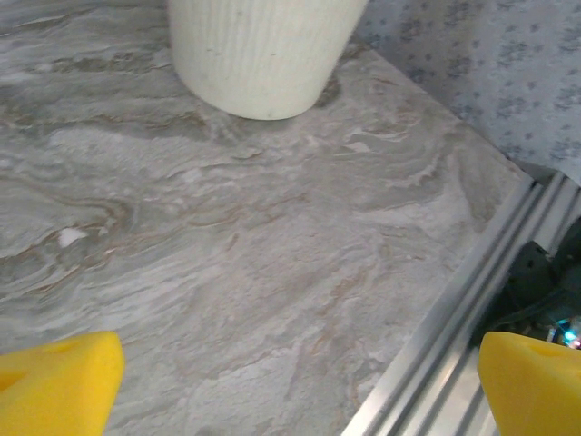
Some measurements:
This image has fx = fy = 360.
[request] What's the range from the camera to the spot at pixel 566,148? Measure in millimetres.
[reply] 596 millimetres.
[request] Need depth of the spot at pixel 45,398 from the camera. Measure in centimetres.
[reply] 6.7 centimetres.
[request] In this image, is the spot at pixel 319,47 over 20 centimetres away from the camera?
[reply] Yes.
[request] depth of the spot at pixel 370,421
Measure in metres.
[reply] 0.313 metres.
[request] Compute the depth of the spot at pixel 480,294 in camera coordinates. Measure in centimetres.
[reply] 42.7 centimetres.
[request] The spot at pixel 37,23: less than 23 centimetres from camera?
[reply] No.
